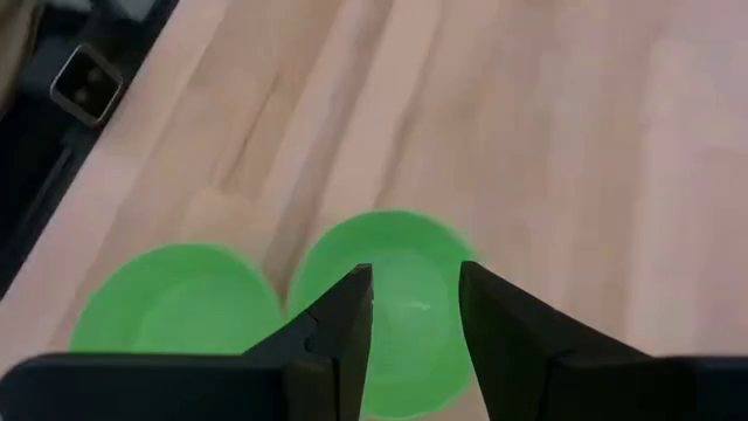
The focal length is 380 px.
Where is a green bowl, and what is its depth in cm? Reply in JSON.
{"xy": [414, 250], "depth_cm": 25.8}
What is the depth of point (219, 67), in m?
0.306
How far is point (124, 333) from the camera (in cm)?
23.2
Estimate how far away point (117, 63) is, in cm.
32.1
